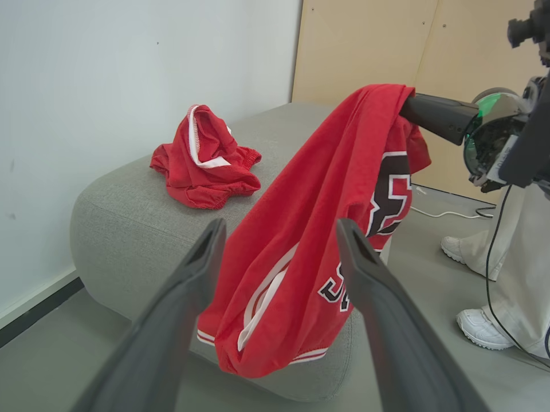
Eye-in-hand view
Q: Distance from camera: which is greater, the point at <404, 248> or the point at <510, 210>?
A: point at <404, 248>
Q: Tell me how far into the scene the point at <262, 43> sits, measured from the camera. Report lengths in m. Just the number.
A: 1.115
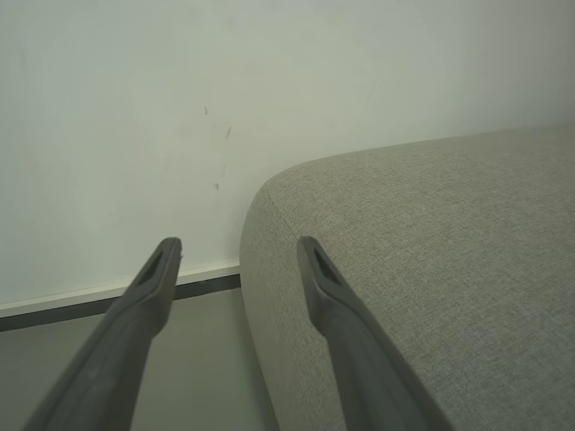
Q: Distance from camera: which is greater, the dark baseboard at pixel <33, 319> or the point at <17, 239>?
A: dark baseboard at pixel <33, 319>
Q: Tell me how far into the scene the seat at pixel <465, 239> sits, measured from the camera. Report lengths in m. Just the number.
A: 0.214
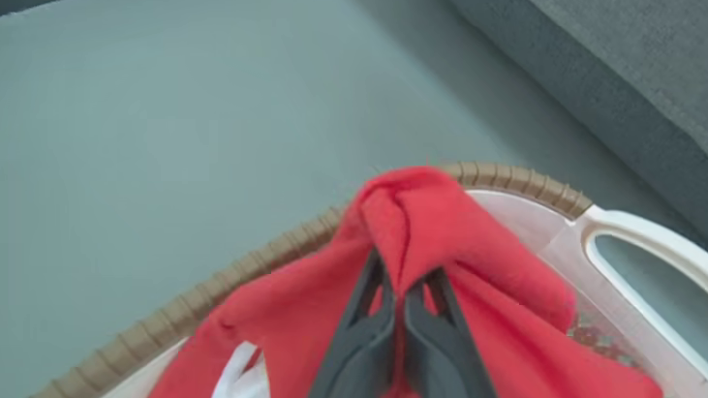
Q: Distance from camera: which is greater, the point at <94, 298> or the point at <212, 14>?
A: point at <212, 14>
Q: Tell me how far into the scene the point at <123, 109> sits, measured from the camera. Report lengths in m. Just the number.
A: 0.340
